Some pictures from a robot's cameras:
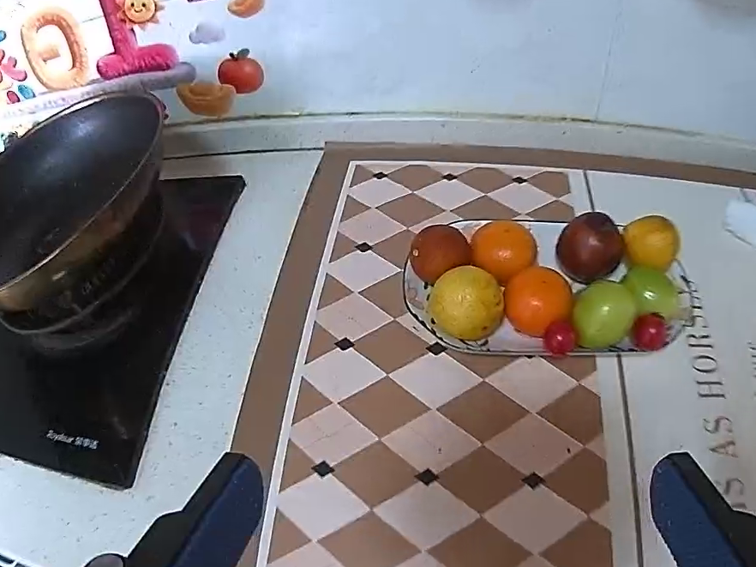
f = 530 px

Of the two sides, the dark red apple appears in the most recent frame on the right.
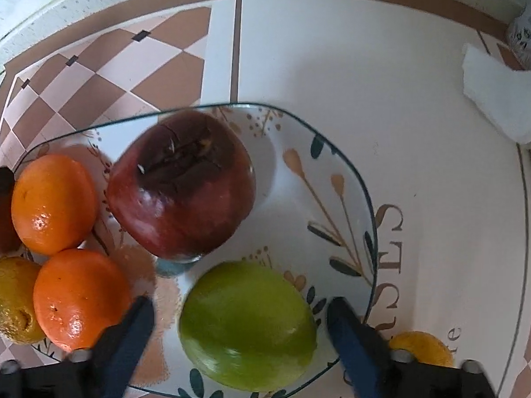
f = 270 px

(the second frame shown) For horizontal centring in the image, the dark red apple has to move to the right.
